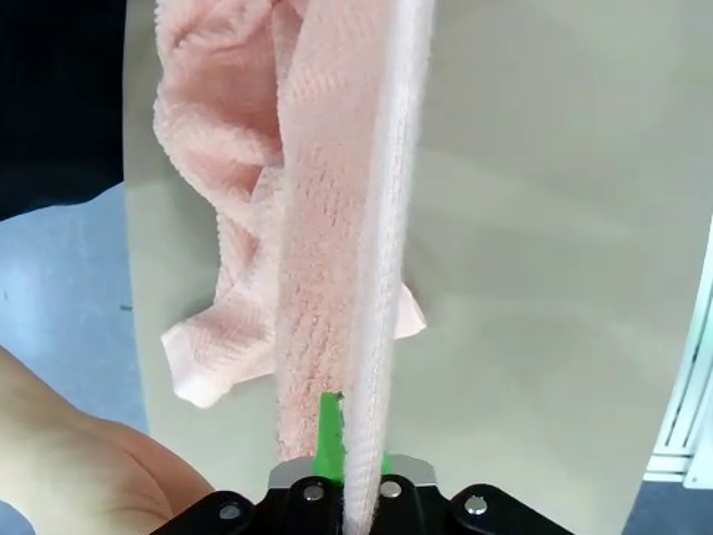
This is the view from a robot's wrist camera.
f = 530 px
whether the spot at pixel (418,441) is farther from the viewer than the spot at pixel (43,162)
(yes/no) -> Yes.
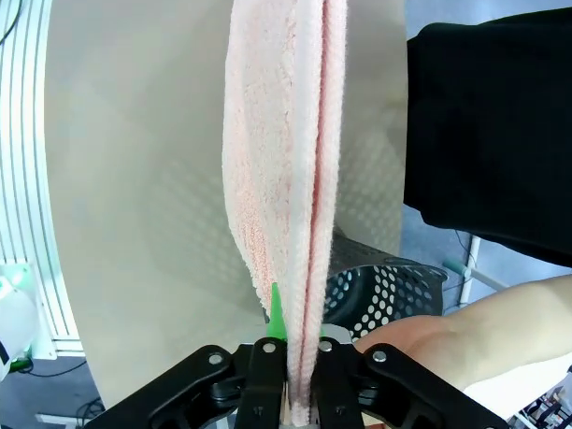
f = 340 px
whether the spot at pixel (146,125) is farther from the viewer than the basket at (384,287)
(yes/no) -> No.
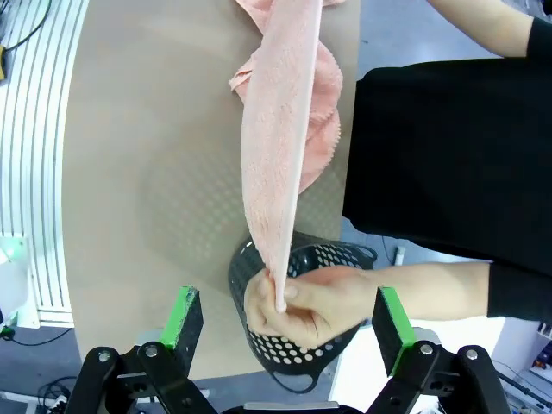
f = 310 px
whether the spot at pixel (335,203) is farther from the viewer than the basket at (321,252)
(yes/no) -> Yes.
